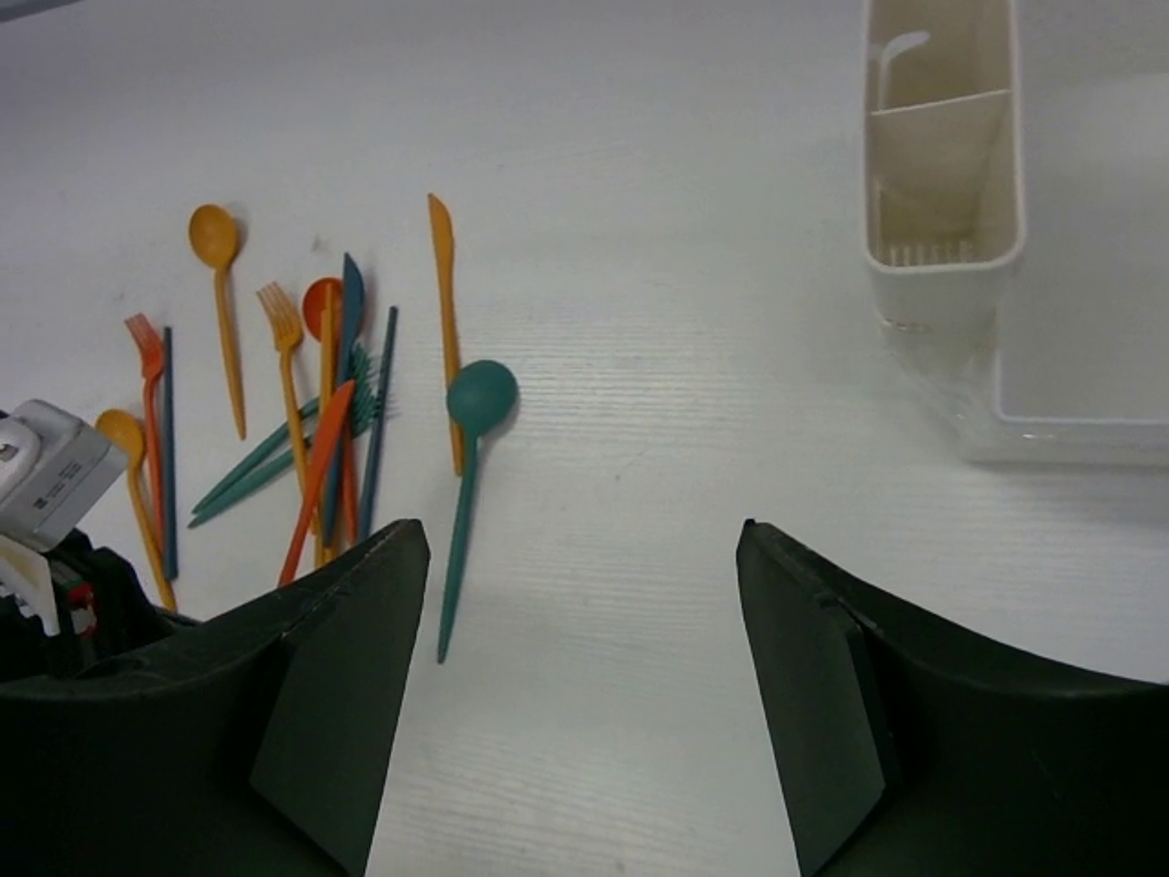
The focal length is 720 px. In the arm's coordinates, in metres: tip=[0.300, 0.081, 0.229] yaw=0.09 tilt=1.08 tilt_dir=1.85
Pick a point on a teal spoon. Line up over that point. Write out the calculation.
Teal spoon: at (484, 391)
Where the gripper would land: (742, 560)
Error right in the picture ~ -0.142 m
Error up in the picture ~ 0.098 m
Picture right, in the arm's axes = (cos(yaw), sin(yaw)) = (cos(0.09), sin(0.09)) = (0.996, 0.090)
Picture up, in the arm's axes = (-sin(yaw), cos(yaw)) = (-0.090, 0.996)
Move = error right * picture right + error up * picture up = -0.142 * (0.996, 0.090) + 0.098 * (-0.090, 0.996) = (-0.150, 0.085) m
Goal = tip + move = (0.300, 0.081) + (-0.150, 0.085) = (0.150, 0.166) m
Length of the move = sqrt((-0.150)**2 + 0.085**2) = 0.172 m
Lined up before moving (within 0.02 m)? 0.172 >= 0.02, so no
